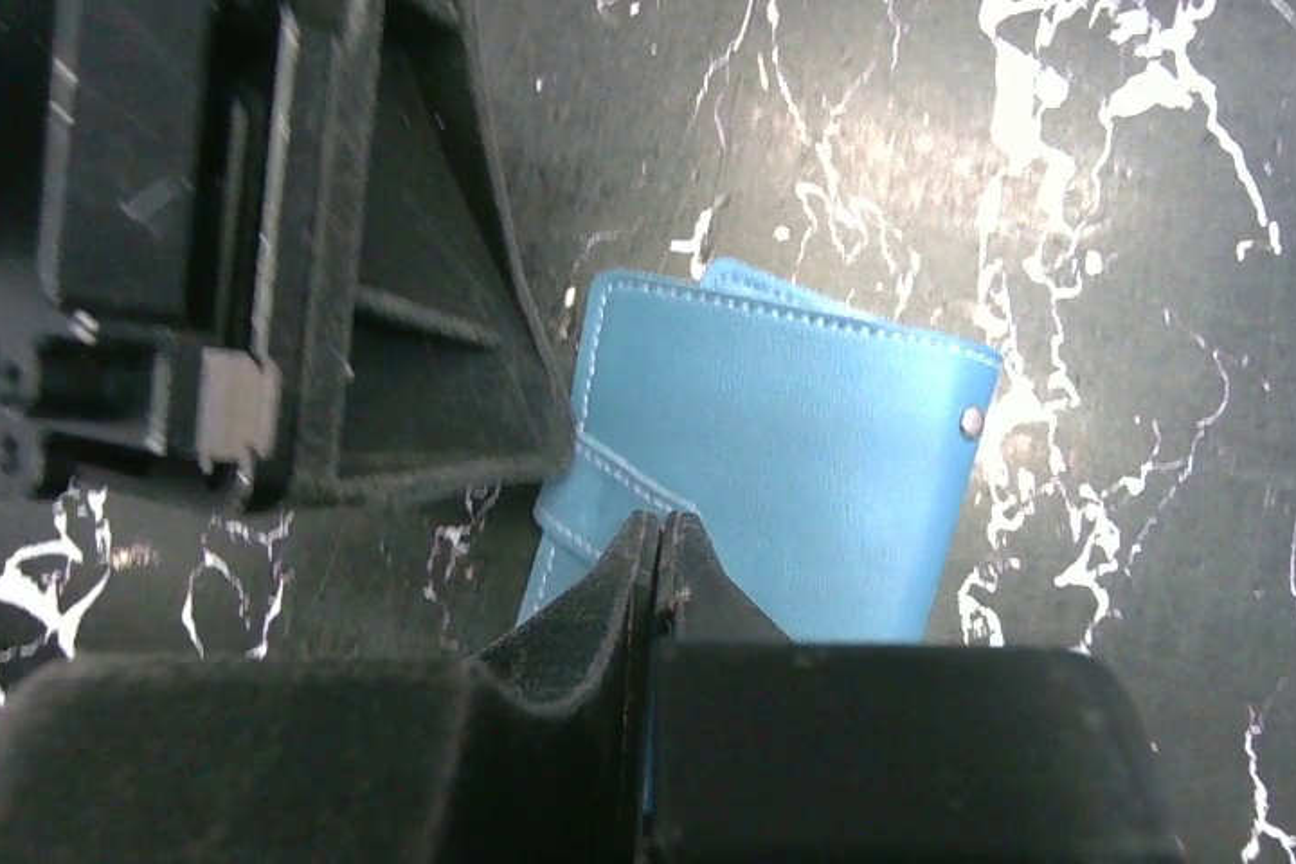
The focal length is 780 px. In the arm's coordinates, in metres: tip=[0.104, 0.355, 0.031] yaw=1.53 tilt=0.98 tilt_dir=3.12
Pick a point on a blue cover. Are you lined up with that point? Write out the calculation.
Blue cover: at (771, 405)
Going straight down, the gripper lands at: (667, 531)
Gap right in the picture ~ 0.021 m
Gap up in the picture ~ 0.024 m
Picture right, in the arm's axes = (cos(yaw), sin(yaw)) = (cos(1.53), sin(1.53)) = (0.041, 0.999)
Picture up, in the arm's axes = (-sin(yaw), cos(yaw)) = (-0.999, 0.041)
Move = gap right * picture right + gap up * picture up = 0.021 * (0.041, 0.999) + 0.024 * (-0.999, 0.041) = (-0.023, 0.022) m
New position = tip + move = (0.104, 0.355) + (-0.023, 0.022) = (0.081, 0.377) m
Length of the move = sqrt((-0.023)**2 + 0.022**2) = 0.032 m
Lined up (within 0.02 m)? 0.032 >= 0.02, so no
